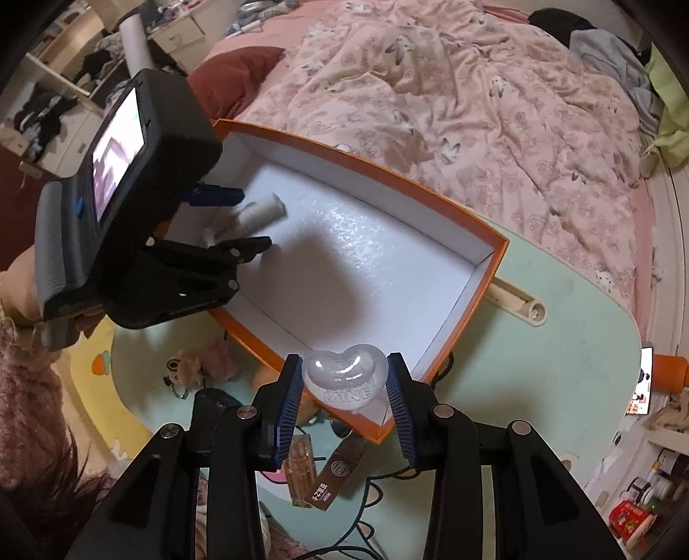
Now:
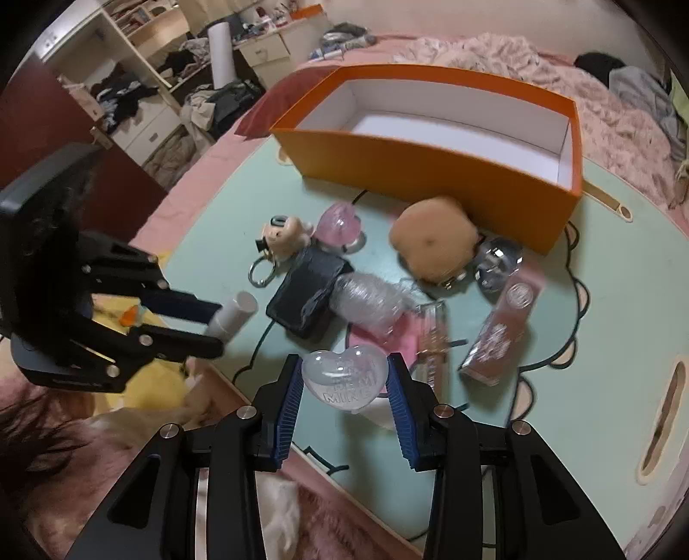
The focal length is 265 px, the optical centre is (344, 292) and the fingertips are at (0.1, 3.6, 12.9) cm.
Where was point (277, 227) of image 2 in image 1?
[172, 371]
